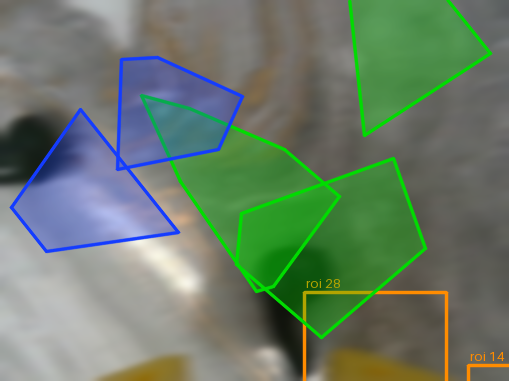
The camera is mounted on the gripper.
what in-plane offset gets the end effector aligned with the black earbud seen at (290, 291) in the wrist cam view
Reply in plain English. That's 0.7 cm right and 1.8 cm up.
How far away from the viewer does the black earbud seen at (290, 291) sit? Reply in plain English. The black earbud seen at (290, 291) sits about 9.0 cm away.
